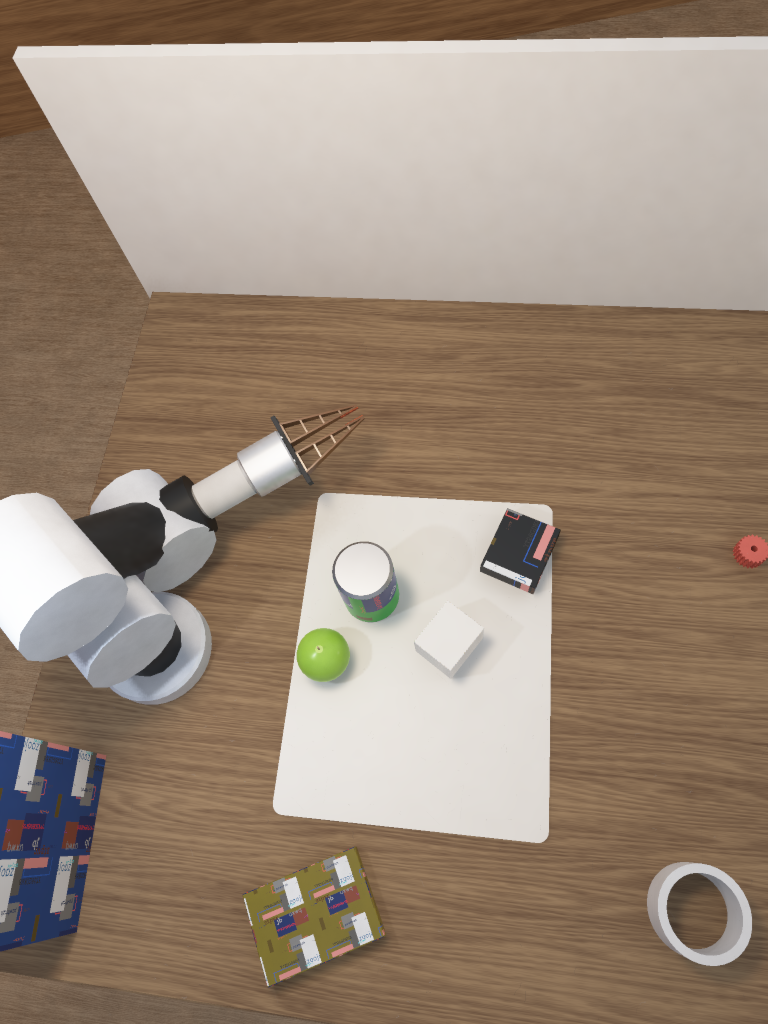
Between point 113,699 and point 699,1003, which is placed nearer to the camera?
point 699,1003

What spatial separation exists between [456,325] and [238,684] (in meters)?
0.63

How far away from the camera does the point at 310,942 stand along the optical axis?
31.91 inches

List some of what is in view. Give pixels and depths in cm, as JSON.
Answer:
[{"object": "can", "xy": [366, 581], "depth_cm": 87.6}, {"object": "box", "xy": [520, 551], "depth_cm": 96.1}]

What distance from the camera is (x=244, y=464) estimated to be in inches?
36.60

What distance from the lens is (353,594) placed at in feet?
2.86

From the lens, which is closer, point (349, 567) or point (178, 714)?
point (349, 567)

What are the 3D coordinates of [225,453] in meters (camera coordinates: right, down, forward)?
(-0.235, -0.087, 1.095)

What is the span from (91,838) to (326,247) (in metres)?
0.85

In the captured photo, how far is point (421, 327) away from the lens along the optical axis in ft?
3.79

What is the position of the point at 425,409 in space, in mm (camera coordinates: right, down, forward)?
(62, -152, 1094)

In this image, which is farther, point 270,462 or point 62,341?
point 62,341

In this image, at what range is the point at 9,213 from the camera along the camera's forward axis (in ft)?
8.68

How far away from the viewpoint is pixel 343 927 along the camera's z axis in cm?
81.4

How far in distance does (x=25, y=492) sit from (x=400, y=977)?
1826mm

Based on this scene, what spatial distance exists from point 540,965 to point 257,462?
2.157ft

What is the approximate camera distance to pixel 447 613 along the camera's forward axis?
2.992 feet

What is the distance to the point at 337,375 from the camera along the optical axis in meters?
1.13
